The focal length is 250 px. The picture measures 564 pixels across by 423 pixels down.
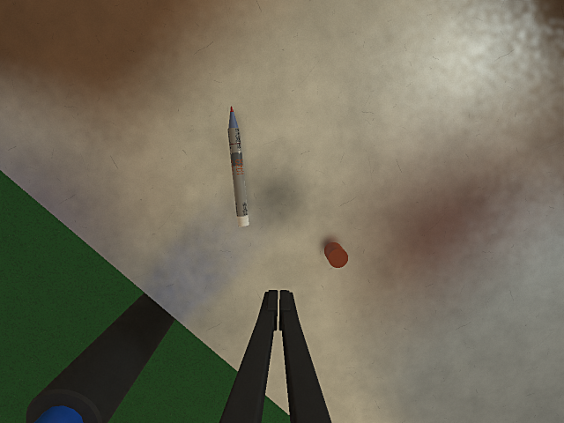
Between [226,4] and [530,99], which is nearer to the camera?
[226,4]

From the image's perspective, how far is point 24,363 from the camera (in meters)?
1.11

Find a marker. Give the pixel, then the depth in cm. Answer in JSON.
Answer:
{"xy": [237, 171], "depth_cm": 26.6}

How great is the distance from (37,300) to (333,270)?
1.36m

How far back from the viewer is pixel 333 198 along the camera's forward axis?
28.7 cm

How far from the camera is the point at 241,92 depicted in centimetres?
26.5

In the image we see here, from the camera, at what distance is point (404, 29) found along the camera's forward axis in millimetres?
258

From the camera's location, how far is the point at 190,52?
10.12 inches

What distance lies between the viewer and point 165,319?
0.49 metres

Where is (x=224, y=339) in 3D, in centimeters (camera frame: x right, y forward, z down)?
(-7.1, 31.4, 15.8)

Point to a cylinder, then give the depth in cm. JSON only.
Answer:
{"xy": [336, 255], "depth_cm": 27.2}

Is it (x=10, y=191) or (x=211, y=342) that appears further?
(x=10, y=191)

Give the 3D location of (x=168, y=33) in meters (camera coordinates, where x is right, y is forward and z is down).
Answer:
(-0.113, 0.254, -0.177)

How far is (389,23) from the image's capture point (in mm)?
257

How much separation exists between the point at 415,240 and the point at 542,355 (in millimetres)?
239

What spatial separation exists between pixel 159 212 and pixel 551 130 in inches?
17.43

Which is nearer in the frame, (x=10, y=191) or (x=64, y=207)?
(x=64, y=207)

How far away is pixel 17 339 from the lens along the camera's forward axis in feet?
3.58

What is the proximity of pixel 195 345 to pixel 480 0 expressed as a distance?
4.311 ft
